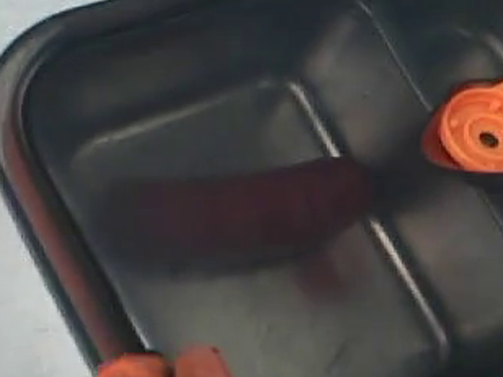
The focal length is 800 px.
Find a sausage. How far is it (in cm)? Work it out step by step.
Position in the image: (227, 212)
Opposite edges: (109, 238), (378, 201)
Apparent size = sqrt((378 - 109)^2 + (238 - 201)^2) = 272 px
Physical size: about 9.2 cm
Distance = focal length * physical size / apparent size = 800 * 9.2 / 272 = 27.1 cm
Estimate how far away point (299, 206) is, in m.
0.256
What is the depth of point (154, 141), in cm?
27.7
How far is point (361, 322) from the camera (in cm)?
26.8
